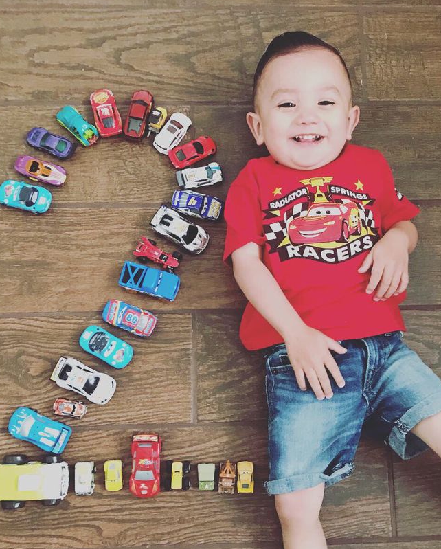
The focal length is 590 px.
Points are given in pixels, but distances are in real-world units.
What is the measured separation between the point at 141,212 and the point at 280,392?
18.1 inches

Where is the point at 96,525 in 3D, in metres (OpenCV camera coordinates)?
(-0.23, 0.46, 1.08)

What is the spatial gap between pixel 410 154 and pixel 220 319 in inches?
20.7

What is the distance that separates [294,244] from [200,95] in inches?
16.7

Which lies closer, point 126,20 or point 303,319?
point 303,319

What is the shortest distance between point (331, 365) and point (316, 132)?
1.31 feet

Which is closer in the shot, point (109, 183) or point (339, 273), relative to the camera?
point (339, 273)

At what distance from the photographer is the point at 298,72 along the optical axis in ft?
3.35

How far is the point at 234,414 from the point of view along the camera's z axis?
1.13 m

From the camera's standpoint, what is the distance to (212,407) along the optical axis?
1.13m

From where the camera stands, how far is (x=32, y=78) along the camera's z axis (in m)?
1.23

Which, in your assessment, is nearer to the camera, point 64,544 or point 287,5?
point 64,544

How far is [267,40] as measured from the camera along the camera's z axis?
126 cm

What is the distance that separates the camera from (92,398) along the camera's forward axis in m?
1.09

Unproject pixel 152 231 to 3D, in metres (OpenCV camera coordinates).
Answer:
(-0.14, -0.09, 1.18)

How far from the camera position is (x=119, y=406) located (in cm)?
112

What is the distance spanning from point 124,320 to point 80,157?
0.36 m

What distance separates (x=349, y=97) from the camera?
3.48 feet

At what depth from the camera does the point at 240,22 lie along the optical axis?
127 cm

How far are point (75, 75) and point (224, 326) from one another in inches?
24.2

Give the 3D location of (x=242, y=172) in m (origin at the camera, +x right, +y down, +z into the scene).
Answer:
(0.04, -0.19, 1.09)
